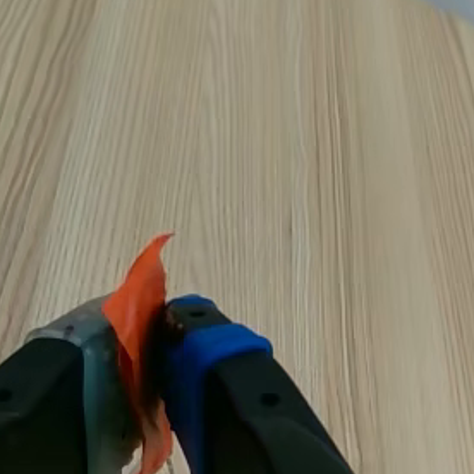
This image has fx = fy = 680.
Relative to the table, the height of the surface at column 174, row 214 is 0.000 meters.
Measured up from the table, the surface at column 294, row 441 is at 0.218 meters.
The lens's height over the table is 0.285 meters.
